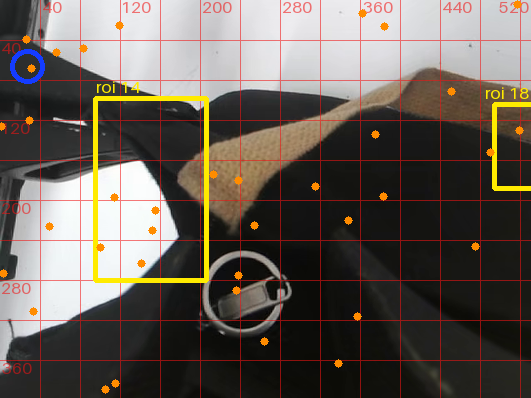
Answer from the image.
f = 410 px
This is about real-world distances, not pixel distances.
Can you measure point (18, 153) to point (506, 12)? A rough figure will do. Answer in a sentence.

It's about 27 centimeters.

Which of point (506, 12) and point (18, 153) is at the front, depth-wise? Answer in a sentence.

Point (18, 153) is closest.

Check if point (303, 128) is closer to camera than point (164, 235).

Yep.

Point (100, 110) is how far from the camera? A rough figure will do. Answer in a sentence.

That's 13 centimeters.

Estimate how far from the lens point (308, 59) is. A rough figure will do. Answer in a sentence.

It's about 29 centimeters away.

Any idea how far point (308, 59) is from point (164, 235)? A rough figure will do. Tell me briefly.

About 19 centimeters, straight-line.

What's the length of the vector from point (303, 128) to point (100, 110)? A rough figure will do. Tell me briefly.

Close to 7 centimeters.

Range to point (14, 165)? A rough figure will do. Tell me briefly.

15 centimeters or so.

